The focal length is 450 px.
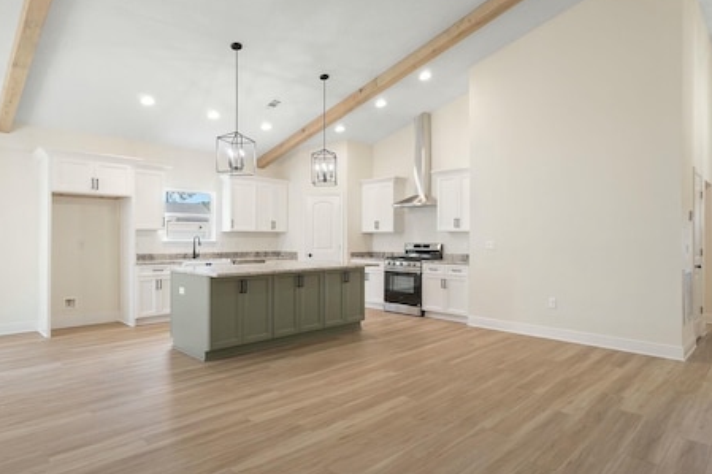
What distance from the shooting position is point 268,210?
28.7 ft

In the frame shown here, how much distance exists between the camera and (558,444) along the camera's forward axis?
278 centimetres

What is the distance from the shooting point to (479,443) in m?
2.80

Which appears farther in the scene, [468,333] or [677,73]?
[468,333]

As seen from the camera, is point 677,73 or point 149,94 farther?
point 149,94

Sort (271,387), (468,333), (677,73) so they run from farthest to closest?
(468,333)
(677,73)
(271,387)

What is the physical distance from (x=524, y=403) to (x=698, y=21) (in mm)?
4968

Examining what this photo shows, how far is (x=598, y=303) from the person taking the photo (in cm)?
520

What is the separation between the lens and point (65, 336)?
5.79 metres

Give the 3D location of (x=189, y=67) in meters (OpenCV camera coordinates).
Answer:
(-2.06, -2.09, 5.56)

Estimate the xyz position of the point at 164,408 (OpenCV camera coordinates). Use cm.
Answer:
(-143, 128, 334)

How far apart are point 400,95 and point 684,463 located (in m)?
5.95

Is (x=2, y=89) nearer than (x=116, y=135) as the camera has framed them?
Yes

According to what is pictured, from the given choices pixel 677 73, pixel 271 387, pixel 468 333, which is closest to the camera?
pixel 271 387

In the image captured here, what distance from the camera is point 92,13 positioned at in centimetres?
435

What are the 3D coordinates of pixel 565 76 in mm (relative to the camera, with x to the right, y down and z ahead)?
(2528, -1934, 5477)

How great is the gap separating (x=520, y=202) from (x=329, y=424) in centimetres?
404

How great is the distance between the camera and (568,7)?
5.42 metres

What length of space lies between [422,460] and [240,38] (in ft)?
15.5

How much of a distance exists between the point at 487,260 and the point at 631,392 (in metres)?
2.74

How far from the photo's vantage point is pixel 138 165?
6.73 meters

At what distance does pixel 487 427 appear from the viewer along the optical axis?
3.03 m

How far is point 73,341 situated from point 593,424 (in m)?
5.67
